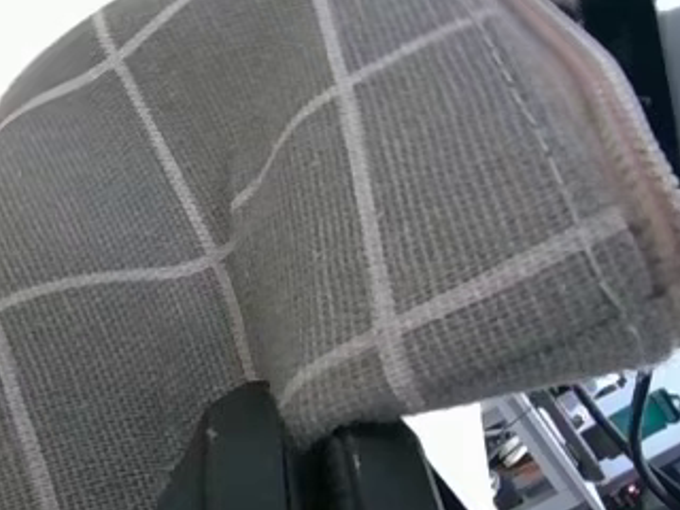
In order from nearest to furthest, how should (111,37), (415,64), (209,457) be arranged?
(209,457)
(415,64)
(111,37)

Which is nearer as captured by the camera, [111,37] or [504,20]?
[504,20]

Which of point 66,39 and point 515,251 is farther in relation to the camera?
point 66,39

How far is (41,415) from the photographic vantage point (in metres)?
0.100

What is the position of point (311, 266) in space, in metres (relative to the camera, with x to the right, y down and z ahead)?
(-0.004, 0.001, 0.090)

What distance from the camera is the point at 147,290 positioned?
0.360 ft

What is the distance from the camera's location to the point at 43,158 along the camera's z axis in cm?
13.3

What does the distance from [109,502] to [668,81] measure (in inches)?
3.82

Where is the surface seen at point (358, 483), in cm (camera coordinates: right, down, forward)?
(0.1, 2.0, 7.1)

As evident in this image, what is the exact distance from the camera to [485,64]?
0.098m

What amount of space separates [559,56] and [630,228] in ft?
0.080

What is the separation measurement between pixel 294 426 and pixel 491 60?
0.047 meters

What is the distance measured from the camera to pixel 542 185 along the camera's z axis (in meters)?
0.086

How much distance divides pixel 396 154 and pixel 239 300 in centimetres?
2.9

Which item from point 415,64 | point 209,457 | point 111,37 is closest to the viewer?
point 209,457

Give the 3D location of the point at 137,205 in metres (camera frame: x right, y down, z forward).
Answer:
(-0.030, -0.007, 0.120)

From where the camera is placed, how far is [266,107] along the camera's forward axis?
11.5 centimetres

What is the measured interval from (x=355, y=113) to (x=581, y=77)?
0.96 inches

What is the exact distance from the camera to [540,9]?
0.107 metres

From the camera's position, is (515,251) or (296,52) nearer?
(515,251)

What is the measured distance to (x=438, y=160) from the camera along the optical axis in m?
0.091

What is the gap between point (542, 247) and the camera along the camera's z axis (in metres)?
0.082

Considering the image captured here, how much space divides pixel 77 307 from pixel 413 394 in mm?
50
